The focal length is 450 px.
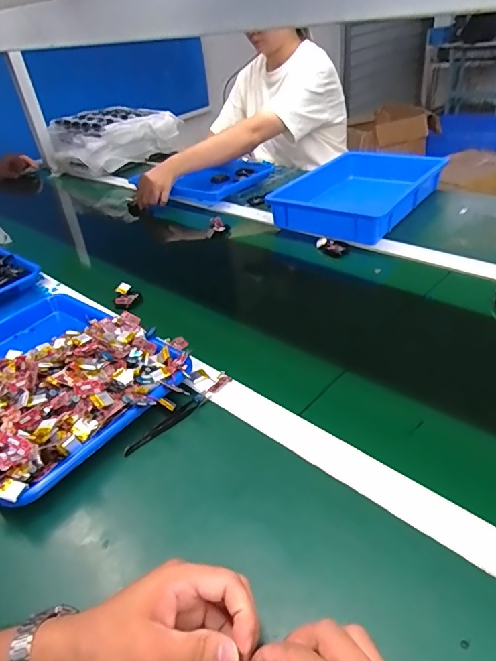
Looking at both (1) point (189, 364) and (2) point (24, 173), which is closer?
(1) point (189, 364)

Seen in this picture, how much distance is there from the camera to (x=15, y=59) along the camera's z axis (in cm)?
110.0

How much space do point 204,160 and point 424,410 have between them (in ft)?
2.605

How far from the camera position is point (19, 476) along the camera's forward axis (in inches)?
17.05

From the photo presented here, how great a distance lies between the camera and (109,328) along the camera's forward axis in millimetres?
607

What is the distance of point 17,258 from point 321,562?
74.6cm

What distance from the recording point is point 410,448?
0.461 metres

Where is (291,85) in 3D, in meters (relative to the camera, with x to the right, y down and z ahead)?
(0.108, -0.613, 1.131)

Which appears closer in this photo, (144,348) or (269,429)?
(269,429)

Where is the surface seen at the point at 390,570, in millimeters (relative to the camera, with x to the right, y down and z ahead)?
(112, 189, 355)

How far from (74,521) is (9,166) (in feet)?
4.425

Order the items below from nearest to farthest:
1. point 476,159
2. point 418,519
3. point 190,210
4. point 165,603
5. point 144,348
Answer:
point 165,603 → point 418,519 → point 144,348 → point 190,210 → point 476,159

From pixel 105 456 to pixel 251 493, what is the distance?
17.2 cm

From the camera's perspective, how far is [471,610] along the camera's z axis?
32.6 centimetres

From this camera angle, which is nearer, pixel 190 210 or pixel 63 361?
pixel 63 361

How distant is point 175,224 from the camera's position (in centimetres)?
104.7

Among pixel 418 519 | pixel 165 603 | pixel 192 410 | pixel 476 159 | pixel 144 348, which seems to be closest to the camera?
pixel 165 603

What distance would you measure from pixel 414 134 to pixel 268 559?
245.9 centimetres

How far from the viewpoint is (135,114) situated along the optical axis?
4.302 ft

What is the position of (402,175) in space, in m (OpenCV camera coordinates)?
(0.355, -0.355, 1.039)

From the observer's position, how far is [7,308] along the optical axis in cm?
76.9

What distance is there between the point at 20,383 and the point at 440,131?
2.466m

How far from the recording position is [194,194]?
105.2cm
